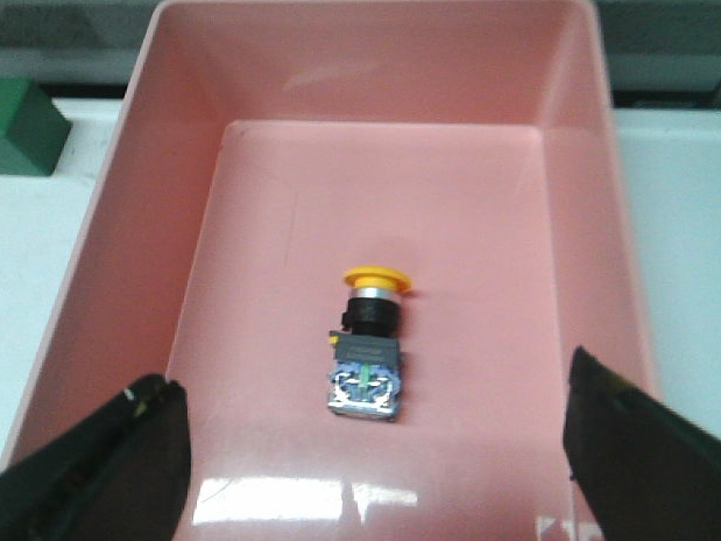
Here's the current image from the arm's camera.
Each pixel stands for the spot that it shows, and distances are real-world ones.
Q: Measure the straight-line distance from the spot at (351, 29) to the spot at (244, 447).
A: 0.234 meters or so.
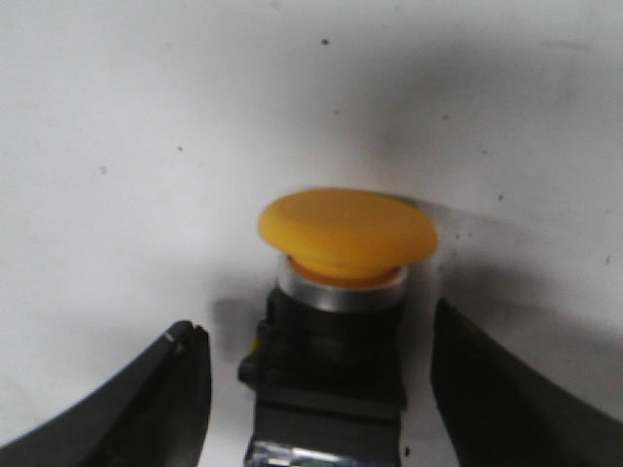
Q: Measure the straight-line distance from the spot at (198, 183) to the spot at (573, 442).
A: 0.096 meters or so.
